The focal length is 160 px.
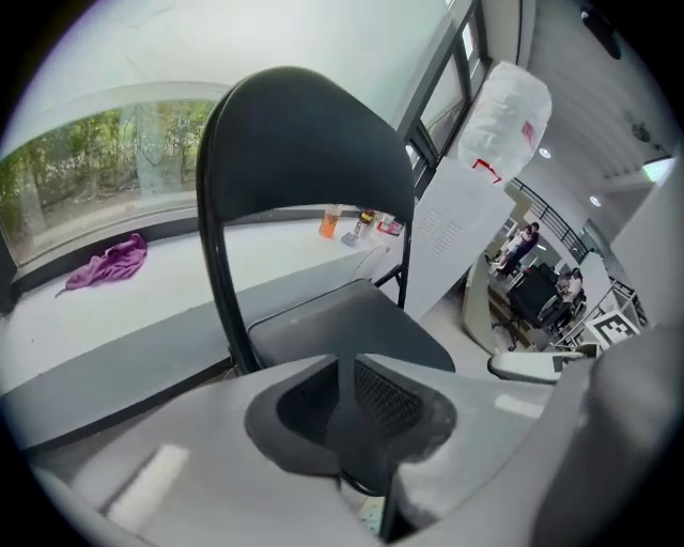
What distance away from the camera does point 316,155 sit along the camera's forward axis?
0.169 meters

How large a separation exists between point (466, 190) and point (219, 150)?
585 mm

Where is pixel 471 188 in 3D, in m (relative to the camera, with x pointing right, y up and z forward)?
(0.385, 0.267, 0.380)

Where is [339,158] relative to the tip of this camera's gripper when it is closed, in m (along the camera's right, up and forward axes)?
(-0.016, 0.216, 0.084)

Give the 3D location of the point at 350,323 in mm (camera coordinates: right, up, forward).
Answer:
(11, -107, 357)

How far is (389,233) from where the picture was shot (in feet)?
3.290

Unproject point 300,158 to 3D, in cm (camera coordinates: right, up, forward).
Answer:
(-5.0, 13.4, 15.7)

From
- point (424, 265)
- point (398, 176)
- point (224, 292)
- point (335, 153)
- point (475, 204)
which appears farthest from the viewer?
point (424, 265)

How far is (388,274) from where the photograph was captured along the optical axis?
487 millimetres

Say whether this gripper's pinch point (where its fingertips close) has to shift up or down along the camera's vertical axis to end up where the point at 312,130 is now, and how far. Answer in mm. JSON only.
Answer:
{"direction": "up", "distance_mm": 224}

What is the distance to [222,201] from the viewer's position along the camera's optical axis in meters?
0.116

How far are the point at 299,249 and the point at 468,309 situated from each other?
1380 mm

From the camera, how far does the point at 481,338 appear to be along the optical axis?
1178mm

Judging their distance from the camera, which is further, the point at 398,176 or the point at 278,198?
the point at 398,176

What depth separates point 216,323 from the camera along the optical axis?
0.306 meters

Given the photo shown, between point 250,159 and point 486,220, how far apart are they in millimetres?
587

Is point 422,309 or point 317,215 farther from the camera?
point 317,215

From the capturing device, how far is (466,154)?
397mm

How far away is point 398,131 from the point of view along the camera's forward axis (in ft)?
2.238

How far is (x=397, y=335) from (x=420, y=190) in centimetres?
155.6

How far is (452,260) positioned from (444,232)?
0.099 metres

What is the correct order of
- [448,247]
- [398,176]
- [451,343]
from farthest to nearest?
1. [451,343]
2. [448,247]
3. [398,176]

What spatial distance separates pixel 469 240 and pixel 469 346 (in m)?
1.155

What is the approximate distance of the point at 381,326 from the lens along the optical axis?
0.377m

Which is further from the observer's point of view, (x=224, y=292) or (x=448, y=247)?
(x=448, y=247)

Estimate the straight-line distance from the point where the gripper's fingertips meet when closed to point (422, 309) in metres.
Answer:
0.598

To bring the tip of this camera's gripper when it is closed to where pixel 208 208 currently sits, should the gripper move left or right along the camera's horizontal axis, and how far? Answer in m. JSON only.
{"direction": "left", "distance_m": 0.119}
